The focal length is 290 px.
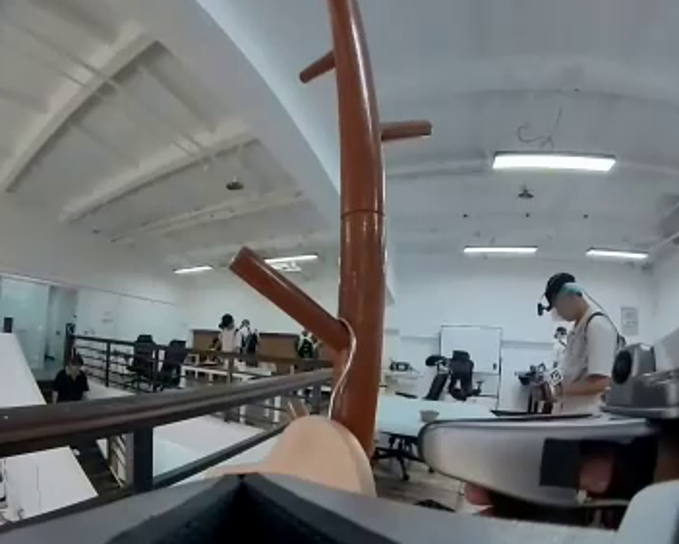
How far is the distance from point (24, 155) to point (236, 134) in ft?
10.268

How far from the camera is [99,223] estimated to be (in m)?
4.596

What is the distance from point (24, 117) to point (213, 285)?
452.8cm

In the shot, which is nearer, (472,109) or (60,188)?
(472,109)

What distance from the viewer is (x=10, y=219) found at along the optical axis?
3014 mm

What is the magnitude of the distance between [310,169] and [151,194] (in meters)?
3.715

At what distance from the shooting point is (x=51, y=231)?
12.451 feet

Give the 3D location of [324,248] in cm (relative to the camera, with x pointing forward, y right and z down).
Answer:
(614.5, -30.3, -47.7)

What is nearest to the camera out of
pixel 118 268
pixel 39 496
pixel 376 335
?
pixel 376 335

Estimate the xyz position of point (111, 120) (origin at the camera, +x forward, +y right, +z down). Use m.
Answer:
(2.730, -2.542, -2.015)

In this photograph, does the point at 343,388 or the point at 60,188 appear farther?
the point at 60,188

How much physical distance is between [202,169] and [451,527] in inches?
173.32

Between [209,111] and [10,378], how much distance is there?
14.956 ft

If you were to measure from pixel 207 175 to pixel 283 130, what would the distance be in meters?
3.000

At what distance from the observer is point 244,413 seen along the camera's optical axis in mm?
3294

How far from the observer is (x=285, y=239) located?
5.835 meters

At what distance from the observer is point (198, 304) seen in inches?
221.18

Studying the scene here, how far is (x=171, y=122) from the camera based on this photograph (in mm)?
3043

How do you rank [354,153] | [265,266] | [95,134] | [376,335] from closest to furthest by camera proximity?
[265,266]
[376,335]
[354,153]
[95,134]

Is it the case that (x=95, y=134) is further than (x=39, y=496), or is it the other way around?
(x=95, y=134)

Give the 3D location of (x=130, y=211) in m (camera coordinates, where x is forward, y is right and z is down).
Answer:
(4.476, -3.681, -1.284)

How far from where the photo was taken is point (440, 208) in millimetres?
4872

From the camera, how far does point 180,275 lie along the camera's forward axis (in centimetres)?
567.0
